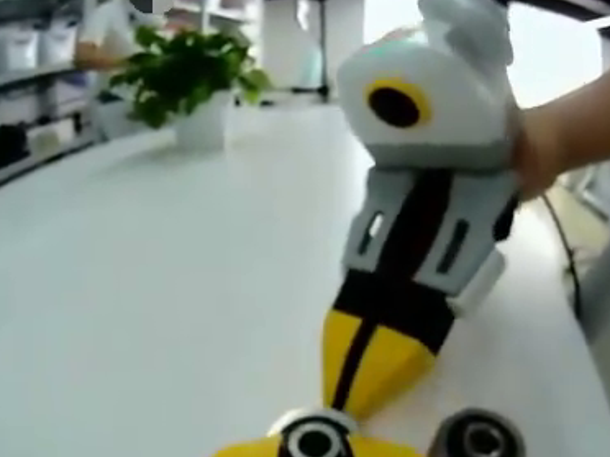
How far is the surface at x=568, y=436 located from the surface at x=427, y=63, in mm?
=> Approximately 184 millimeters.
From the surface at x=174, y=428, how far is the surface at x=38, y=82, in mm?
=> Approximately 2742 millimeters.
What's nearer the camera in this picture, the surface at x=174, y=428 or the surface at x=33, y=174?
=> The surface at x=174, y=428.
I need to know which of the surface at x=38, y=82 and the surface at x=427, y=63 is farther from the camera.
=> The surface at x=38, y=82.
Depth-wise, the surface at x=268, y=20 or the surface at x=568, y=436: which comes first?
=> The surface at x=568, y=436.
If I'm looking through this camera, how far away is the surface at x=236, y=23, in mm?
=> Approximately 3644 millimeters.
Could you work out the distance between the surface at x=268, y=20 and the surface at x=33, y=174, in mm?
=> Approximately 4612 millimeters.
